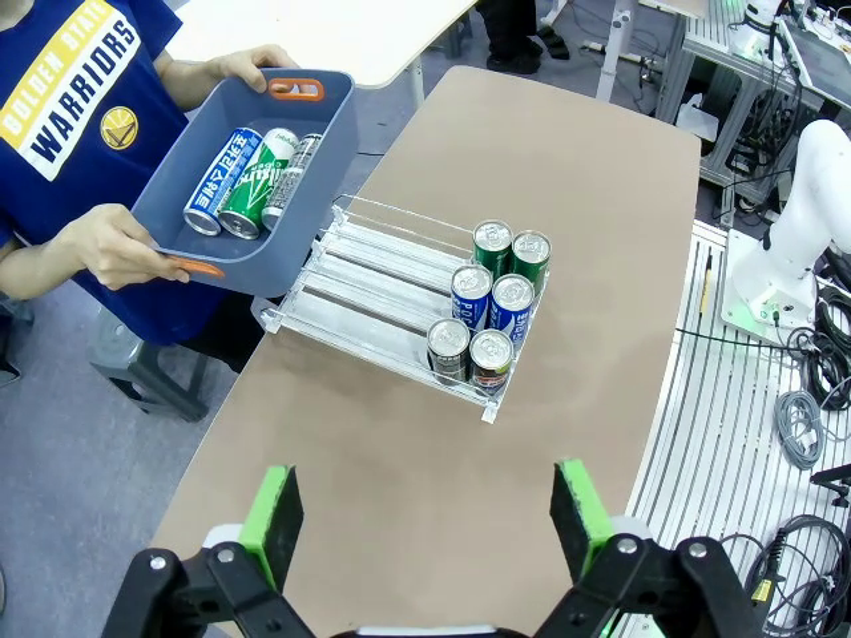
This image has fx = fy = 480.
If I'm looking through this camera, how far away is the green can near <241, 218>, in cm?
52.3 cm
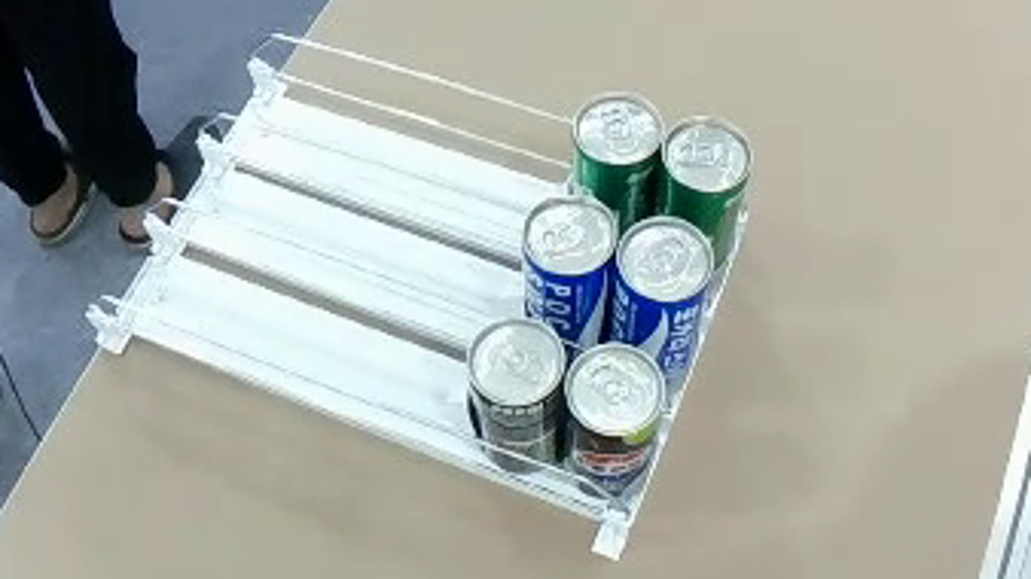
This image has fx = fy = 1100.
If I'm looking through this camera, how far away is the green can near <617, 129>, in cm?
61.3 cm
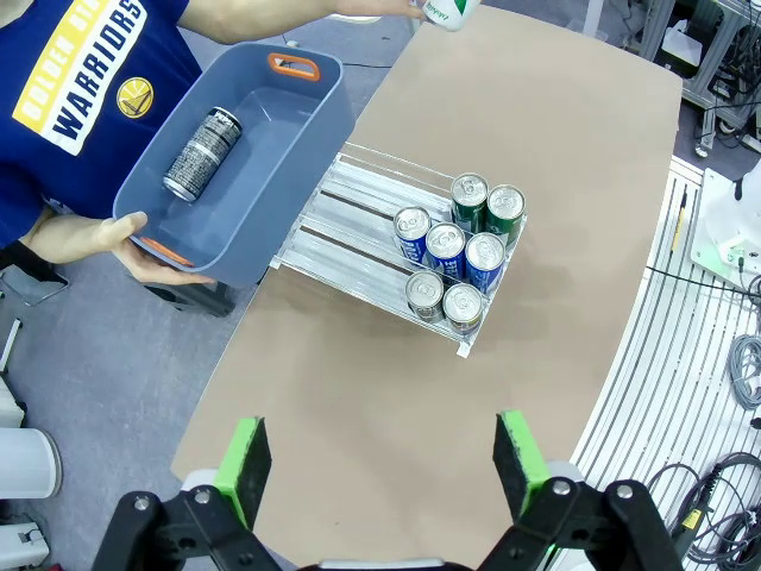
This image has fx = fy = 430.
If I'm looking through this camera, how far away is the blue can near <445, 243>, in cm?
55.1 cm
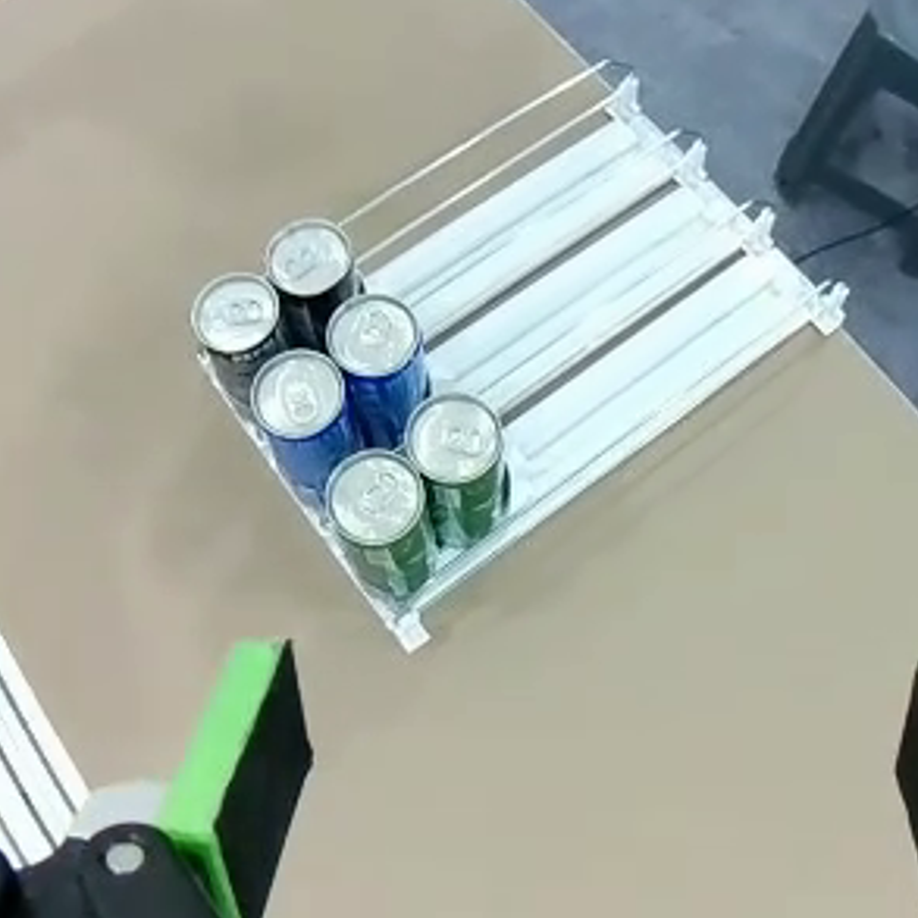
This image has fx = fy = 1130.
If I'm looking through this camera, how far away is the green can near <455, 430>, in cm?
59.4 cm
